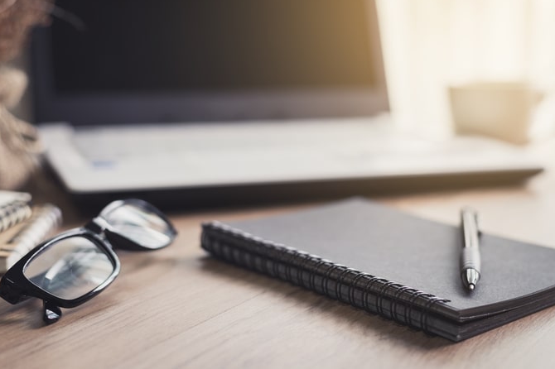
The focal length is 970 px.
The z-distance from the camera to the eyeglasses is 54 cm.
With the eyeglass lens near (69, 268) set to zero depth, the white mug near (506, 111) sits at 41 cm.
Comparing how far point (121, 23) and the spiral binding near (320, 276) are from the camera, the nearer is the spiral binding near (320, 276).
